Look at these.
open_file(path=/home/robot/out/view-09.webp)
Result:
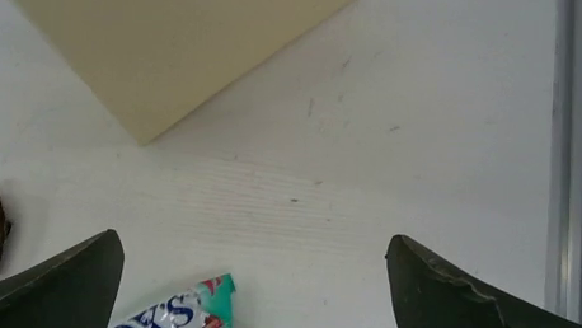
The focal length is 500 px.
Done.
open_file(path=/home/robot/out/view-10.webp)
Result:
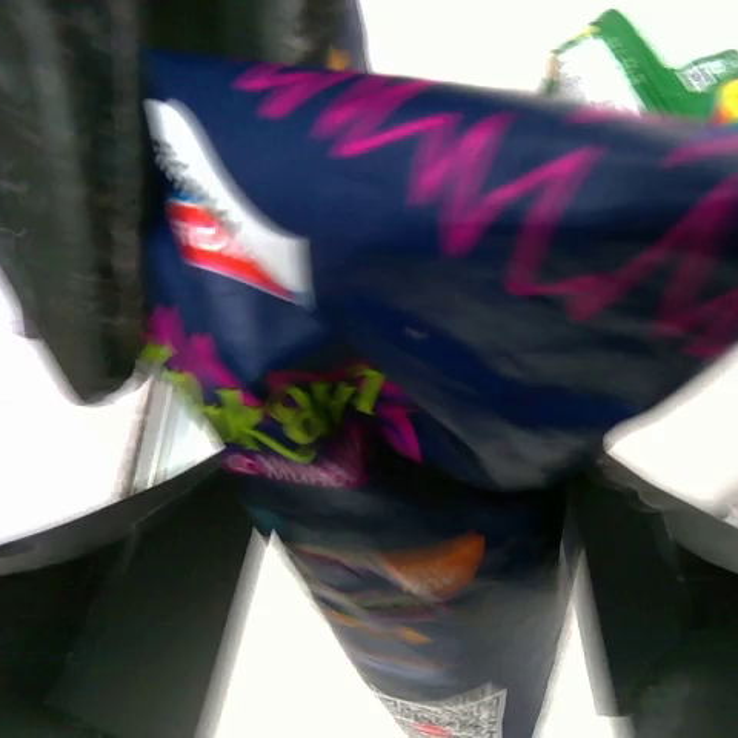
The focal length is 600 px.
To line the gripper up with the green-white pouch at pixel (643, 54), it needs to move 0.103 metres right.
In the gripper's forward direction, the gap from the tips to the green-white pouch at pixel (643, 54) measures 0.228 metres.
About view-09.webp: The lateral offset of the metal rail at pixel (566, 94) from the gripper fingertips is 0.238 metres right.
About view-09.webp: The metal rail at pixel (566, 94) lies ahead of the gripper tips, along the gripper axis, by 0.229 metres.
